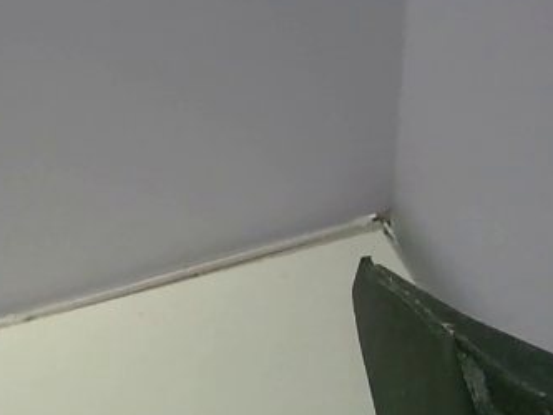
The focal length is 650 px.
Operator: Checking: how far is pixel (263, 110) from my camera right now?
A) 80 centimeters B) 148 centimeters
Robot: A
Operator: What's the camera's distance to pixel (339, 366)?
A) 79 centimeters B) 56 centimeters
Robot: A
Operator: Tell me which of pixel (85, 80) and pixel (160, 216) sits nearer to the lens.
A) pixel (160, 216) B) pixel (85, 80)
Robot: B
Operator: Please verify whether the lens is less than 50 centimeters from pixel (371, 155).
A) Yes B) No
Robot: B
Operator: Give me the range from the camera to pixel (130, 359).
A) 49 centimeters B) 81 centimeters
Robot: B
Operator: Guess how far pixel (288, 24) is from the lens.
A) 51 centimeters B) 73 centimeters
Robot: B
